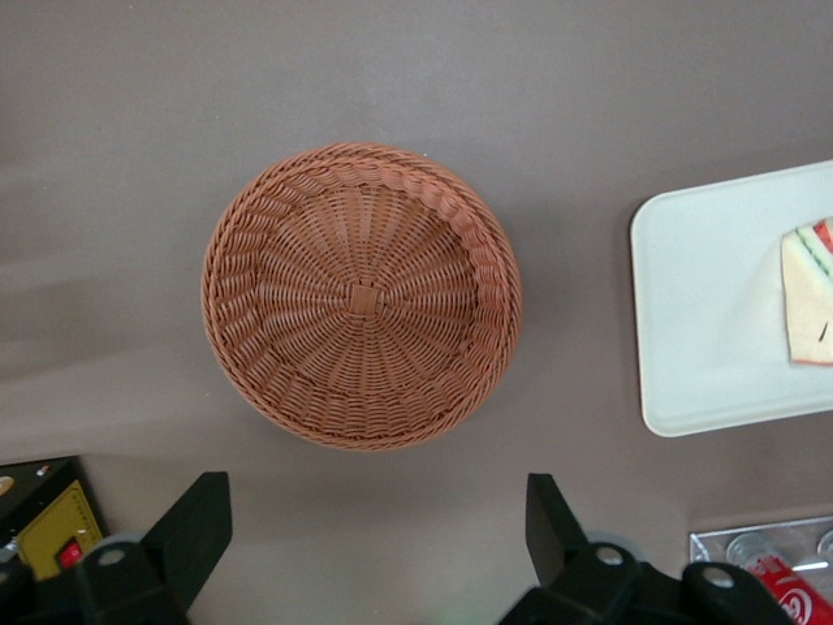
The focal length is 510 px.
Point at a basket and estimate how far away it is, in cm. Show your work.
Position in the image: (362, 283)
Edges: (202, 296), (519, 296)
Apparent span = 519 - 202 = 317 px
True span ~ 28.8 cm
Distance from the camera = focal length * true span / apparent span = 510 * 28.8 / 317 = 46.3 cm
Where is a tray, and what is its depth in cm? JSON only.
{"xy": [716, 367], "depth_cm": 53.8}
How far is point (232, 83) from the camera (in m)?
0.46
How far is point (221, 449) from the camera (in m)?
0.57
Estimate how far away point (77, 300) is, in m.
0.52
